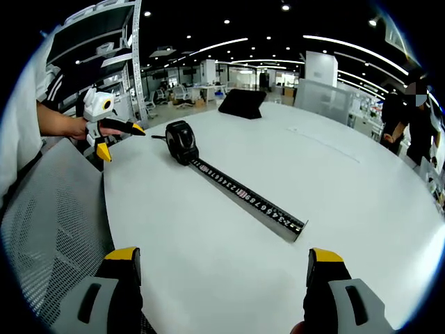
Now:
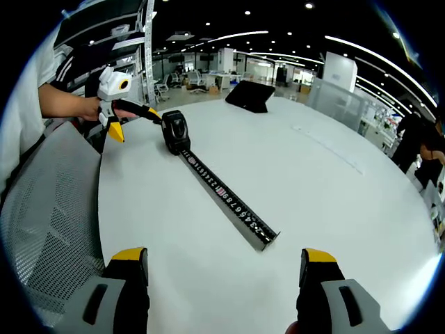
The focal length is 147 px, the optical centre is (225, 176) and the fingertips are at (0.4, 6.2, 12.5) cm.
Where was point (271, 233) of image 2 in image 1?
[299, 224]
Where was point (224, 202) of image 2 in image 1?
[248, 203]
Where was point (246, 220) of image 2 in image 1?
[273, 216]
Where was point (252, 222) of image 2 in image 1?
[279, 217]
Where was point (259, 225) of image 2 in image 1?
[287, 219]
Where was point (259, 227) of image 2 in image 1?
[287, 220]
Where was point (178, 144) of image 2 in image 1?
[187, 154]
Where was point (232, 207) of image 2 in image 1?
[257, 206]
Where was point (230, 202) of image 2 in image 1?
[254, 202]
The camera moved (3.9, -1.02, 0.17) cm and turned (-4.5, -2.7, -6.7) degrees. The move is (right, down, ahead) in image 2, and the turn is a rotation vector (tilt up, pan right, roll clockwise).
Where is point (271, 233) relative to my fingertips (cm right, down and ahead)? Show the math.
In image 1: (299, 224)
Lens distortion: too large to triangulate
Depth by eye ≈ 16.0 cm
Right of the camera ≈ 5.5 cm
Down from the camera ≈ 6.8 cm
From the fingertips = (right, down, depth) - fingertips = (5.5, 6.8, 16.0) - (0.4, 6.2, 12.5) = (5.1, 0.6, 3.5) cm
Between the fingers? no
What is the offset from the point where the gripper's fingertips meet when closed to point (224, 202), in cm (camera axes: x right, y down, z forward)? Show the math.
In image 1: (248, 203)
Lens distortion: small
Corrected for the turn = (248, 203) rotated by (4.5, 2.7, 6.7) degrees = (252, 194)
Shift in x = 252 - 224 = 28 px
Pixels from centre = 252 - 225 = 27 px
Depth = (focal length · move right - pixels from centre · move ahead) / shift = (147 · 3.9 - 27 · 0.17) / 28 = (573.3 - 4.59) / 28 = 568.71 / 28 = 20.3 cm
Right of the camera = (x - centre x) · depth / focal length = (224 - 225) · 20.3 / 147 = -0.1 cm
Down from the camera = (y - centre y) · depth / focal length = (202 - 176) · 20.3 / 147 = 3.6 cm
From the fingertips = (right, down, depth) - fingertips = (-0.1, 3.6, 20.3) - (0.4, 6.2, 12.5) = (-0.5, -2.6, 7.8) cm
Between the fingers? no
